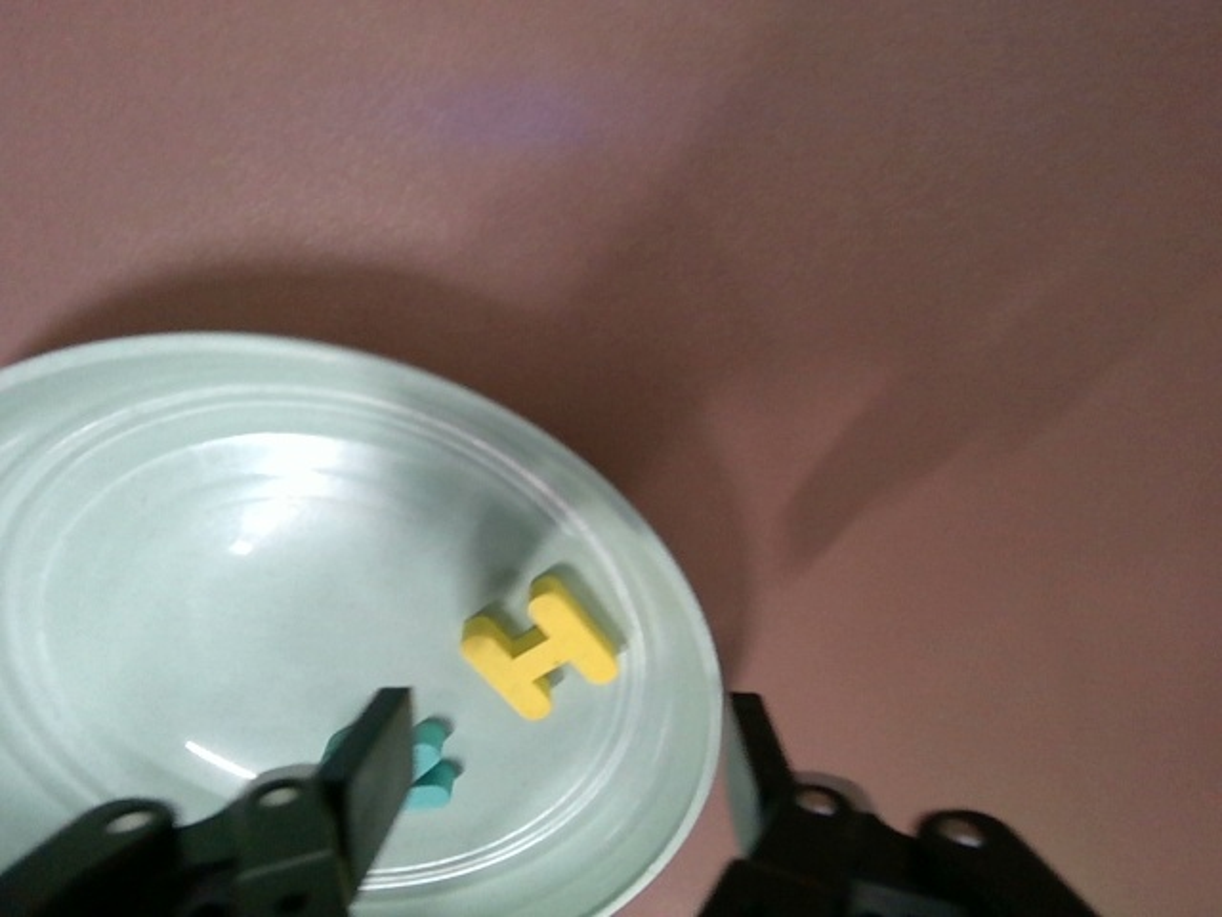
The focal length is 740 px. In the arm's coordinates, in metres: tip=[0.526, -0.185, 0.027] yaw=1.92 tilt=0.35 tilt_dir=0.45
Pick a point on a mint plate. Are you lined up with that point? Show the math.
Mint plate: at (172, 459)
Going straight down, the gripper lands at: (571, 677)
Error right in the image ≈ -0.087 m
Error up in the image ≈ 0.060 m
Image right, in the arm's axes = (cos(yaw), sin(yaw)) = (cos(1.92), sin(1.92)) = (-0.342, 0.940)
Image up, in the arm's axes = (-sin(yaw), cos(yaw)) = (-0.940, -0.342)
Move = error right × image right + error up × image up = -0.087 × (-0.342, 0.940) + 0.060 × (-0.940, -0.342) = (-0.027, -0.102) m
Target = tip + move = (0.526, -0.185) + (-0.027, -0.102) = (0.499, -0.287) m
Length of the move = √((-0.027)² + (-0.102)²) = 0.106 m
Lined up (within 0.02 m)? 0.106 ≥ 0.02, so no
